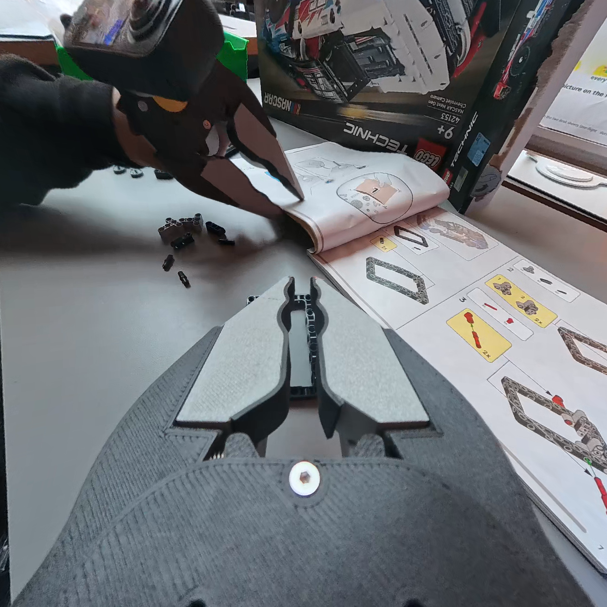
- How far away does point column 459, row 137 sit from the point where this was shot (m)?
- approximately 0.315 m
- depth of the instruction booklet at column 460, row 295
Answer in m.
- approximately 0.231 m
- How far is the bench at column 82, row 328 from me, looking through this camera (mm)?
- approximately 200 mm
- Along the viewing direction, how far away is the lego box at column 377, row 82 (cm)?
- approximately 34.7 cm
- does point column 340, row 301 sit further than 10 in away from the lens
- nope
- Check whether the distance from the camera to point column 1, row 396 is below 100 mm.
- nope
